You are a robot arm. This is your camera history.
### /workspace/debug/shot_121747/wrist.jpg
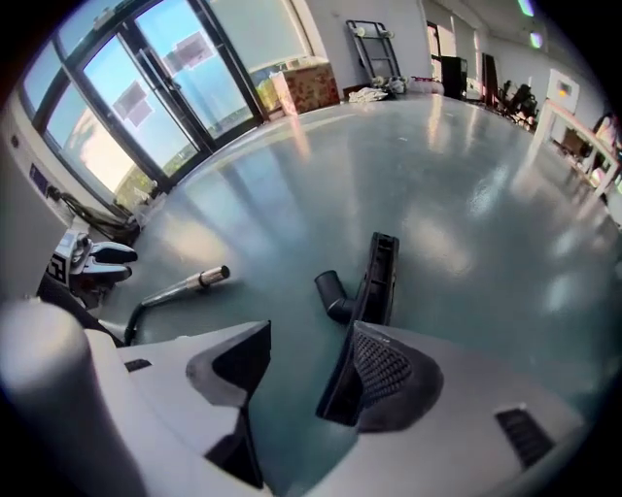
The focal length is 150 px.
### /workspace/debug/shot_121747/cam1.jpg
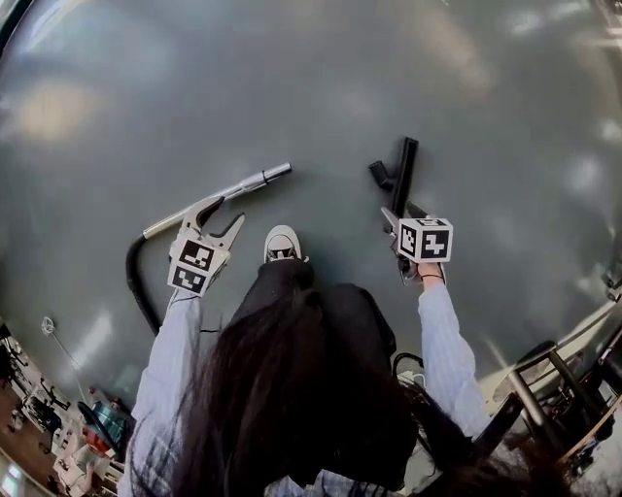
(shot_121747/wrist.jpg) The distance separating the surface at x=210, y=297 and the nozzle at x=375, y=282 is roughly 14 inches.
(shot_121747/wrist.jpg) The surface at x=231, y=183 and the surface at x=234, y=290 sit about 24 inches from each other.
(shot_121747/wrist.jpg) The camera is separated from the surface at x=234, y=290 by 12 inches.
